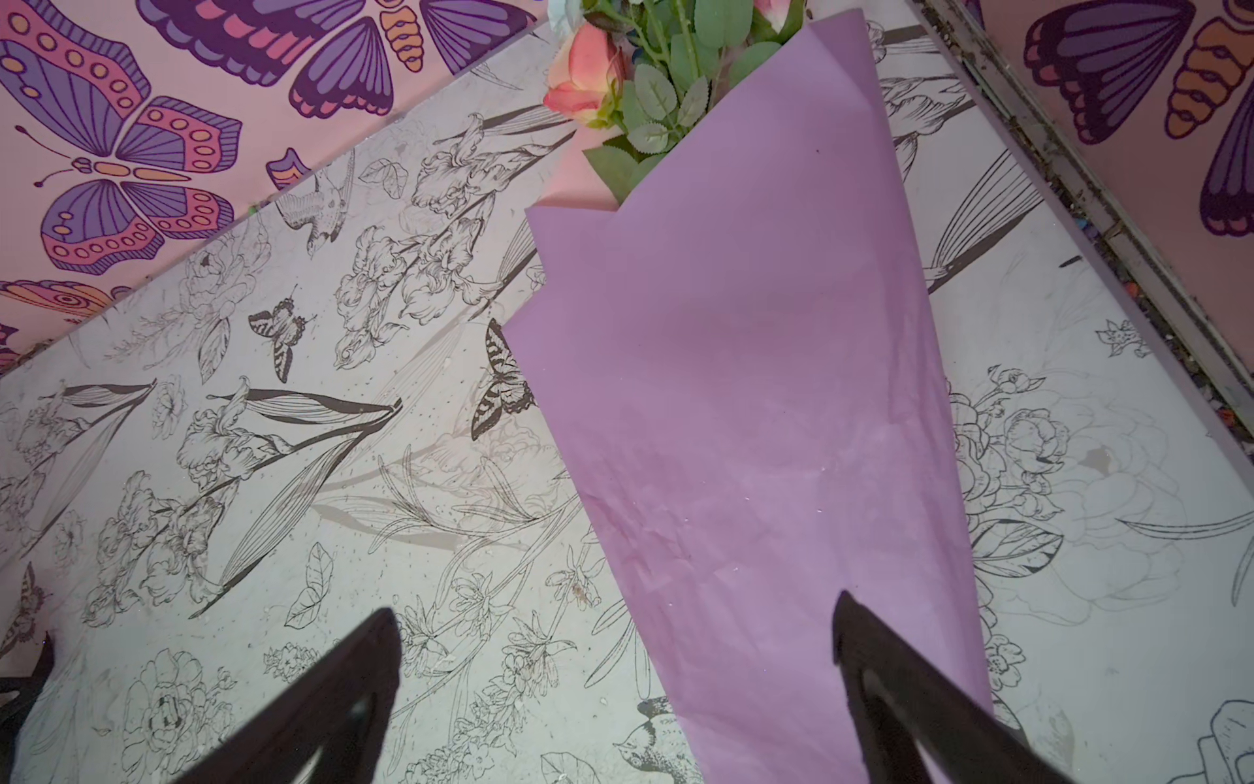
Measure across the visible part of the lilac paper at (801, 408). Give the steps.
Physical size ≈ 21.8 cm
Edge pixels: (566, 463), (942, 376)
Size in the image = √((942 - 566)² + (463 - 376)²) = 386 px
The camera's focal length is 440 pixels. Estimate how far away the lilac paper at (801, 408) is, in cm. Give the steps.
Distance from the camera = focal length × physical size / size in the image = 440 × 21.8 / 386 = 24.8 cm
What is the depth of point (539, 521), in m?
0.313
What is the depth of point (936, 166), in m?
0.279
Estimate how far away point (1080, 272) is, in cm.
24.4
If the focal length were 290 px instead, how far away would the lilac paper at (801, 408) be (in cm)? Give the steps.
Distance from the camera = focal length × physical size / size in the image = 290 × 21.8 / 386 = 16.4 cm
